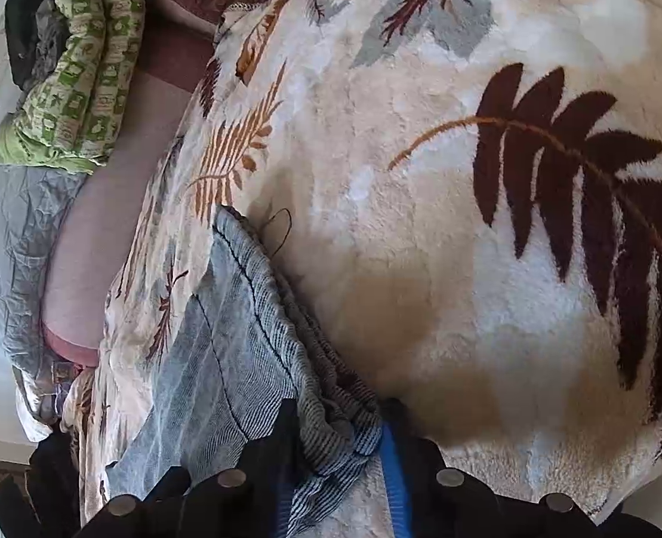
i need the depth for pixel (542, 420)
(Unit: metres) Just the number. 0.079
Work out how far pixel (61, 501) is from the camera's viewpoint. (Unit: metres) Just the number. 0.610
So how far away from us is pixel (224, 131) in this picture? (Unit: metres) Just the number. 0.332
Is pixel (529, 66) nearer than 0.04 meters to the camera or not? True or false? False.
What distance is there between pixel (61, 501) and pixel (529, 66)? (Unit: metres) Just the number. 1.122
How far do you reckon pixel (557, 78) is from pixel (441, 228)? (Unit: metres) Just the number. 0.067
Can you tell how far pixel (441, 228) is from the camera? (Unit: metres) Just the number. 0.114
